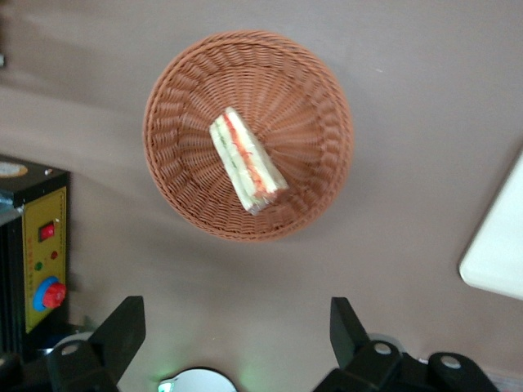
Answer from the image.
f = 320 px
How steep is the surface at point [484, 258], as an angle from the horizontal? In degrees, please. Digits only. 1
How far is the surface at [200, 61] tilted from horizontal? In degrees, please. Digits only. 56
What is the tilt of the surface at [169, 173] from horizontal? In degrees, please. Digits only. 61
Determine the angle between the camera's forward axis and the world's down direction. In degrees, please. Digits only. 19
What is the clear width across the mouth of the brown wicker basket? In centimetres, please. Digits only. 27.5
